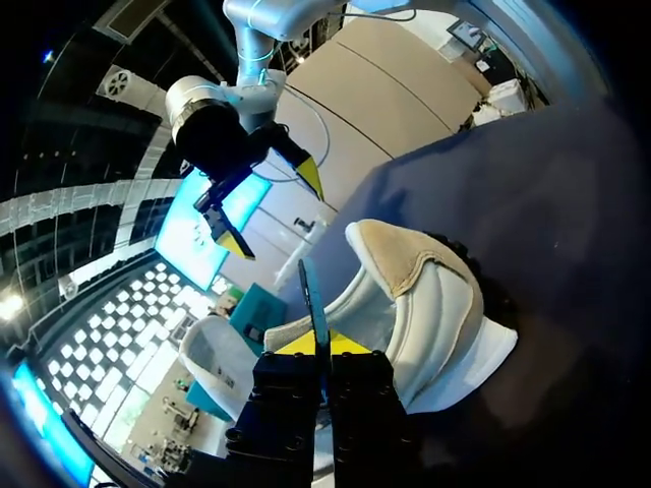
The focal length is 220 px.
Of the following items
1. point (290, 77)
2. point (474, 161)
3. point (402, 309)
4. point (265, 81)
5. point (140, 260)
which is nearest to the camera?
point (402, 309)

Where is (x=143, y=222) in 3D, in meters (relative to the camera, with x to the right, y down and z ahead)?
(-5.136, -0.768, 4.516)

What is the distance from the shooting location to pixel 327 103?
1803 millimetres

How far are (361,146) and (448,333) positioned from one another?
218.5 cm

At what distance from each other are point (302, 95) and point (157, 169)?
4613 mm

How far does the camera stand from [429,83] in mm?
1687

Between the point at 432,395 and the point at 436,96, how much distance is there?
2754 mm

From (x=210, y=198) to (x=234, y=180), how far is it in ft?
0.113

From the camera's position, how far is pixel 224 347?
0.124 metres

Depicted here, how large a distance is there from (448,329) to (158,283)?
7231mm

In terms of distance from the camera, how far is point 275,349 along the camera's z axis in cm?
14.1

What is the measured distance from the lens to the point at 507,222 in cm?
14.4

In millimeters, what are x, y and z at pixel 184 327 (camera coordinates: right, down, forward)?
(-2047, 1160, 2529)

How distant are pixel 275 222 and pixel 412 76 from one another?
2.301 metres

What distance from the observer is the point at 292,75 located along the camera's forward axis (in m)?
1.670

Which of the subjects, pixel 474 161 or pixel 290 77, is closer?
pixel 474 161

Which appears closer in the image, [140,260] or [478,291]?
[478,291]

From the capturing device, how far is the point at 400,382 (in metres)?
0.080

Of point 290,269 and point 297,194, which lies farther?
point 297,194

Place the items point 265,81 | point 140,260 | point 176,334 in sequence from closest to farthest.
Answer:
point 265,81
point 176,334
point 140,260

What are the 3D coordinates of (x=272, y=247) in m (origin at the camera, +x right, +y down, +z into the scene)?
(-0.575, -0.016, 2.345)

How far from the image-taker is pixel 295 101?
1.770 meters

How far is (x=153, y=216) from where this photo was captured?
15.902ft
